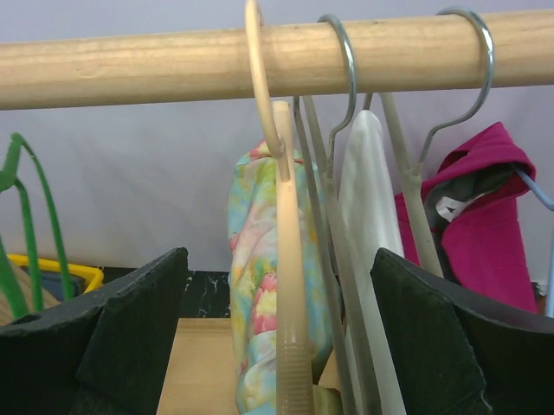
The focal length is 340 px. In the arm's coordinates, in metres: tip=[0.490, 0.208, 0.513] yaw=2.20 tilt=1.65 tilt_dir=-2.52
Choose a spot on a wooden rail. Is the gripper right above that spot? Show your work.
Wooden rail: at (174, 60)
Where the gripper would land: (279, 275)
Gap right in the image ≈ -0.034 m
Gap up in the image ≈ 0.043 m
Image right, in the arm's axes = (cos(yaw), sin(yaw)) = (cos(2.20), sin(2.20)) = (-0.589, 0.808)
Image up, in the arm's axes = (-sin(yaw), cos(yaw)) = (-0.808, -0.589)
Move = gap right × image right + gap up × image up = -0.034 × (-0.589, 0.808) + 0.043 × (-0.808, -0.589) = (-0.015, -0.053) m
New position = tip + move = (0.490, 0.208) + (-0.015, -0.053) = (0.475, 0.155) m
Distance to move = √((-0.015)² + (-0.053)²) = 0.055 m
Lined up (within 0.02 m)? 0.055 ≥ 0.02, so no
